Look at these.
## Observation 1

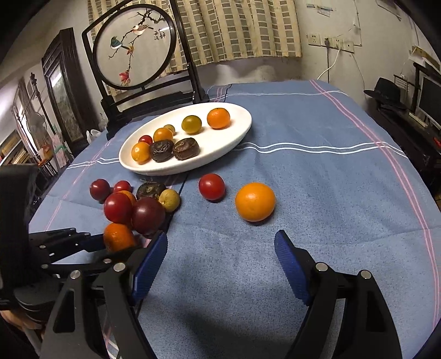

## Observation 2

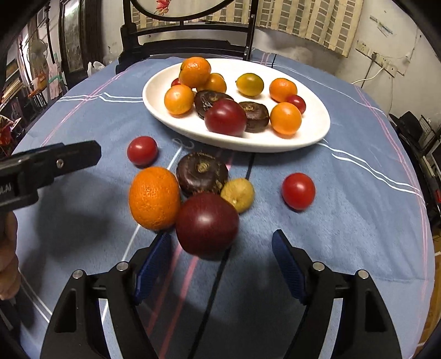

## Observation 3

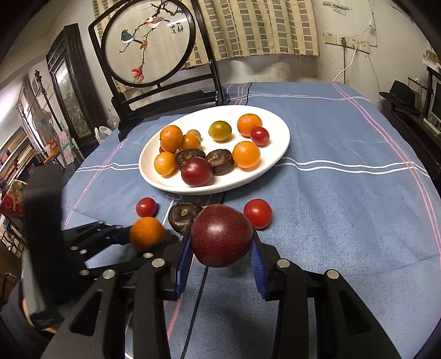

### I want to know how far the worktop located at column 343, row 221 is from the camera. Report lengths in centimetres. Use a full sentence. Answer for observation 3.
The z-distance from the camera to the worktop located at column 343, row 221 is 15.1 centimetres.

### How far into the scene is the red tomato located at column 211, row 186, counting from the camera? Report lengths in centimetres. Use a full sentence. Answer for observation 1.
From the lens, the red tomato located at column 211, row 186 is about 18.7 centimetres away.

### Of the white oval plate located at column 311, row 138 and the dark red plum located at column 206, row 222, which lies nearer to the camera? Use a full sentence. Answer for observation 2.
Comparing the white oval plate located at column 311, row 138 and the dark red plum located at column 206, row 222, the smaller distance from the camera belongs to the dark red plum.

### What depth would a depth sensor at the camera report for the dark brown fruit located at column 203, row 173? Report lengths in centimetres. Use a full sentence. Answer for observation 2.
Along the camera's viewing axis, the dark brown fruit located at column 203, row 173 is 13.2 centimetres out.

